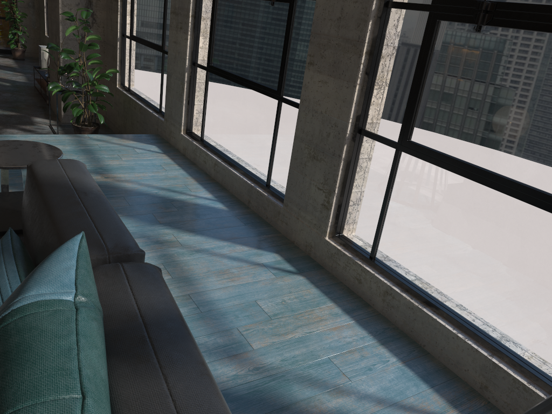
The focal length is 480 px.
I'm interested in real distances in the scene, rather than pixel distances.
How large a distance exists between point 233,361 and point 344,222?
1.09 meters

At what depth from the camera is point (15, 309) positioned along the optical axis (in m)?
0.82

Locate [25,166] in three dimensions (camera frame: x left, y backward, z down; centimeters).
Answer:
(119, -228, -19)

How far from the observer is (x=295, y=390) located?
1.83 m

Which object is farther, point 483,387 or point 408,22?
point 408,22

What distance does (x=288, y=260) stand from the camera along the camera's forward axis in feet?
9.18

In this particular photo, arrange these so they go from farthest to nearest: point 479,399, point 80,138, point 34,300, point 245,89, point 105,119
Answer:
point 105,119 → point 80,138 → point 245,89 → point 479,399 → point 34,300

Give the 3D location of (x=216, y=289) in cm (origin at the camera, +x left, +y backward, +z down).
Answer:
(30, -240, 42)

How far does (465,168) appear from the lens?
2006mm

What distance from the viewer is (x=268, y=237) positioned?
9.99 feet

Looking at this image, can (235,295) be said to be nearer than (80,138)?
Yes

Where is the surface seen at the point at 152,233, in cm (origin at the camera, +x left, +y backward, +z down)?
(74, -288, 16)

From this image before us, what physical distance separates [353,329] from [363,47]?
4.50ft

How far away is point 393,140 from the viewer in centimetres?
234

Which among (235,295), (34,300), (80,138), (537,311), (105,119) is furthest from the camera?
(105,119)

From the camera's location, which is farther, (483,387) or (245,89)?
(245,89)

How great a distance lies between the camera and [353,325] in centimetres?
228

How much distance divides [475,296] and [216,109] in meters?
2.62

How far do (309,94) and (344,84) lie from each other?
302mm

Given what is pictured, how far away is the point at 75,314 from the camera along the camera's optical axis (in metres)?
0.83

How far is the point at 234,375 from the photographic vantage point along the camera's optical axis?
186 centimetres

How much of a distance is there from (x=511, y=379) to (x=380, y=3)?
176 cm

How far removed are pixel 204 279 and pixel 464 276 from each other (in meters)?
1.26
